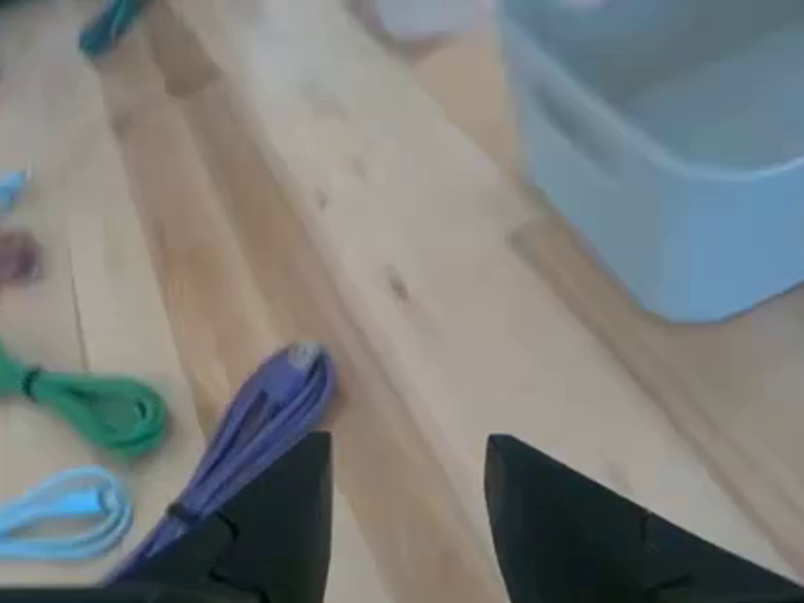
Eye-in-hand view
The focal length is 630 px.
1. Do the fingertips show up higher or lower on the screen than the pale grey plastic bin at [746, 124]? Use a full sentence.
In the shot, the fingertips appear lower than the pale grey plastic bin at [746, 124].
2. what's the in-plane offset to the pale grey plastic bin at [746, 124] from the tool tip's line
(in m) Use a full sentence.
The planar move that aligns the end effector with the pale grey plastic bin is 0.164m to the right and 0.053m up.
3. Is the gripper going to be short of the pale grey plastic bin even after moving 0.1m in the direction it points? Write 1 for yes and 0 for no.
1
